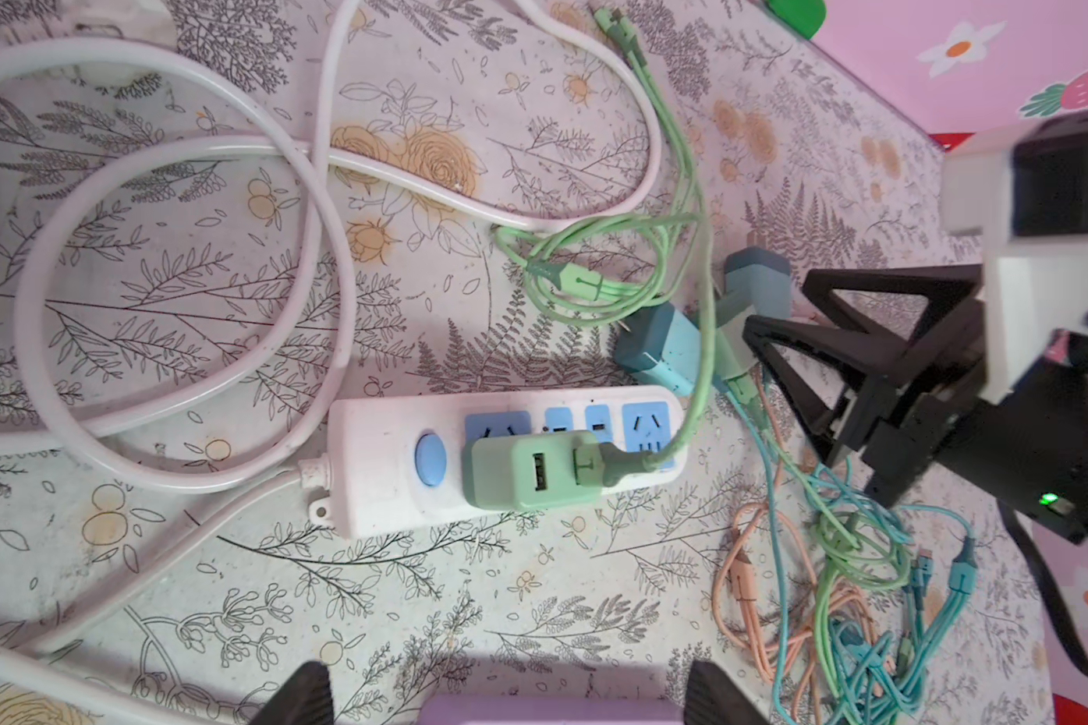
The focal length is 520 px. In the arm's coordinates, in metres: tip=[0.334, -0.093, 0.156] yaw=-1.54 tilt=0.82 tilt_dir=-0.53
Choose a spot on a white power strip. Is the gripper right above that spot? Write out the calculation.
White power strip: at (395, 440)
Going straight down, the gripper lands at: (346, 579)
Offset right in the image ≈ 0.010 m
Offset up in the image ≈ 0.051 m
Image right, in the arm's axes = (cos(yaw), sin(yaw)) = (cos(-1.54), sin(-1.54)) = (0.031, -1.000)
Image up, in the arm's axes = (-sin(yaw), cos(yaw)) = (1.000, 0.031)
Move = offset right × image right + offset up × image up = 0.010 × (0.031, -1.000) + 0.051 × (1.000, 0.031) = (0.051, -0.008) m
New position = tip + move = (0.334, -0.093) + (0.051, -0.008) = (0.385, -0.101) m
Distance to move = √(0.051² + (-0.008)²) = 0.052 m
Lined up (within 0.02 m)? 0.052 ≥ 0.02, so no
